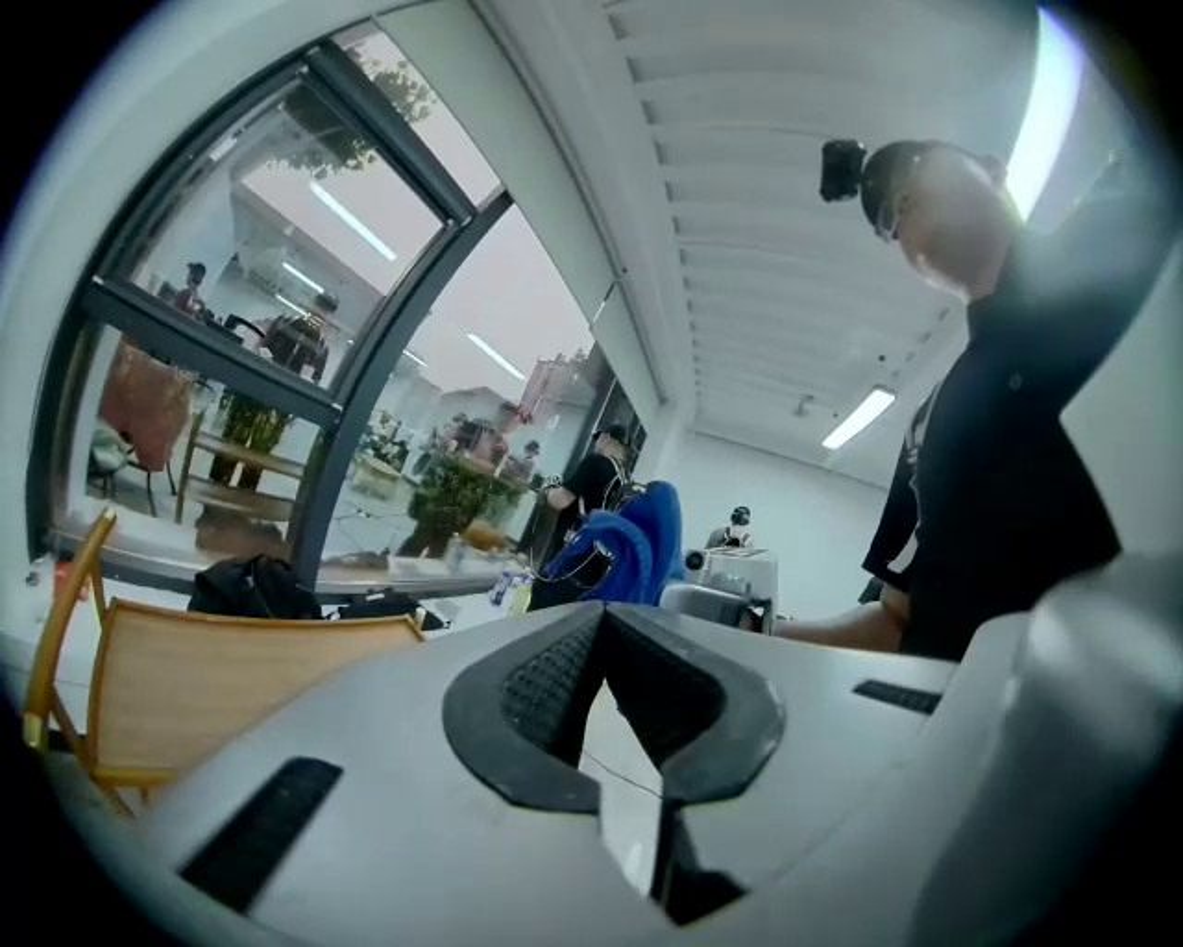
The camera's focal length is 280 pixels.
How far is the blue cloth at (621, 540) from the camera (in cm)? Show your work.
True size ≈ 5.6 cm
Endpoints: (590, 514), (670, 580)
Size in the image = √((670 − 590)² + (580 − 514)²) = 104 px
Depth = focal length × true size ÷ size in the image = 280 × 5.6 ÷ 104 = 15.1 cm
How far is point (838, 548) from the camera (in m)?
2.669
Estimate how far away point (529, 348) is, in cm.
144.5
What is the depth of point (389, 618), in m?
0.521
